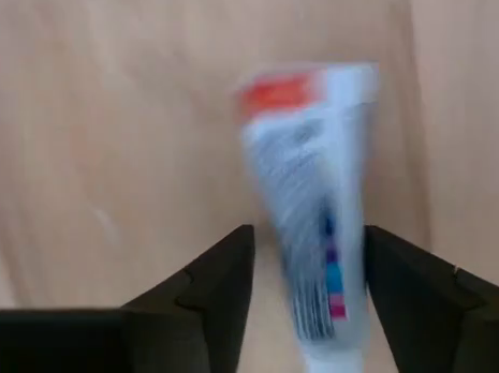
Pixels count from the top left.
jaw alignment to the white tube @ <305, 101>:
0.4 cm left, then 4.5 cm up
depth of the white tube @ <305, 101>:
8.5 cm
